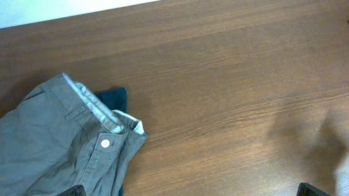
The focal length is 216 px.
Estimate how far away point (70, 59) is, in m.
0.561
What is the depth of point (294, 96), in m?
0.572
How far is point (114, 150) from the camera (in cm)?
41.4
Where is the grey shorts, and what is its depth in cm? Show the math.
Pixel: (48, 152)
Edge pixels: (1, 118), (120, 193)
Span in the image = √((120 - 1)² + (193 - 118)²) = 141 px
True span ≈ 26.6 cm
Depth = focal length · true span / span in the image = 216 · 26.6 / 141 = 40.7 cm
